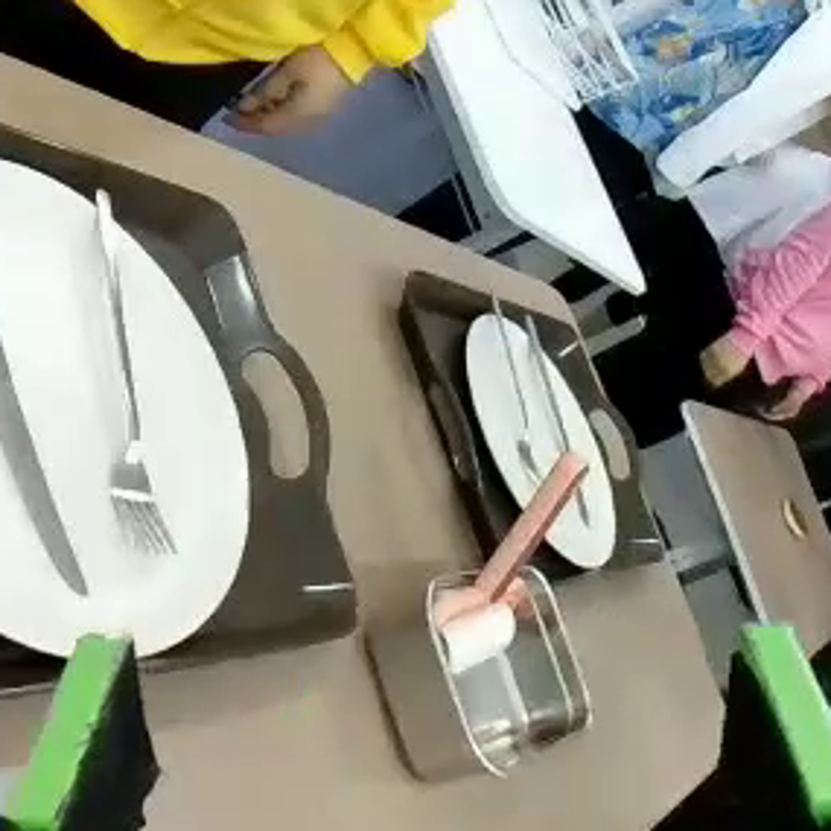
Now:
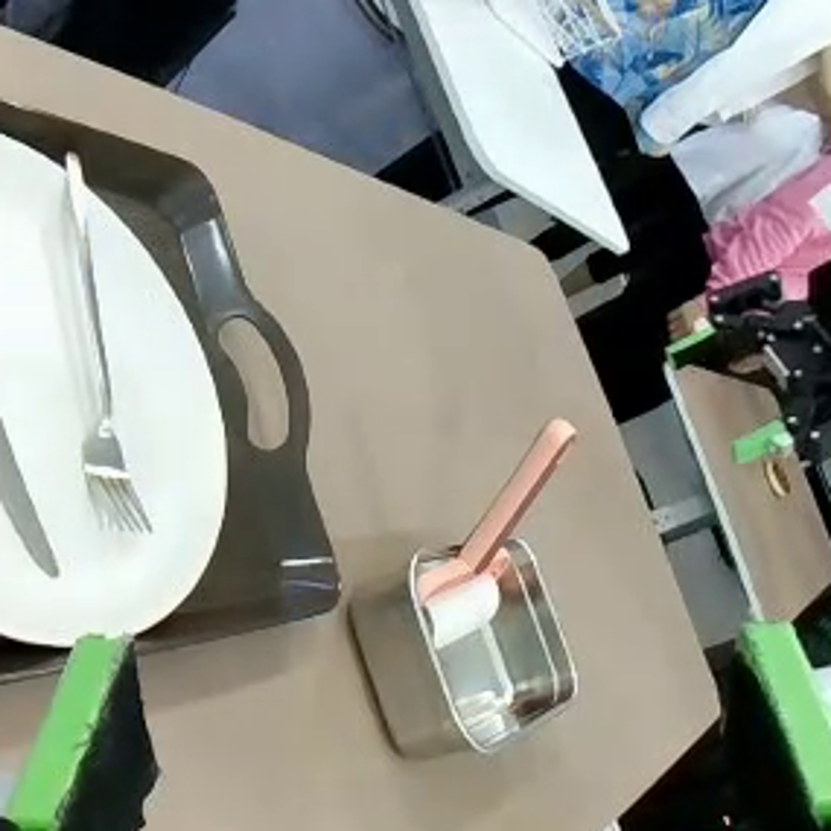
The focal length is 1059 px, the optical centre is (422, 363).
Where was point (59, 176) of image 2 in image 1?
[90, 211]
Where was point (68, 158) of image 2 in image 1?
[98, 195]
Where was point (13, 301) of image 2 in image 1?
[45, 330]
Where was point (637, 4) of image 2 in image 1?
[653, 48]
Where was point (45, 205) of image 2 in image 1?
[75, 239]
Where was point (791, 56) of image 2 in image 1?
[807, 98]
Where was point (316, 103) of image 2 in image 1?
[336, 146]
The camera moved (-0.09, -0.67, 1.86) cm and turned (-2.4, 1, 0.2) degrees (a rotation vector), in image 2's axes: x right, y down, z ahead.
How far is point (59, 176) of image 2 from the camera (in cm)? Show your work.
Same point in image 1: (90, 211)
Lens distortion: too large to triangulate
Depth by eye ~ 52.6 cm
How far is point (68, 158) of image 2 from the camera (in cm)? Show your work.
Same point in image 1: (98, 195)
Lens distortion: too large to triangulate
Depth by eye ~ 53.2 cm
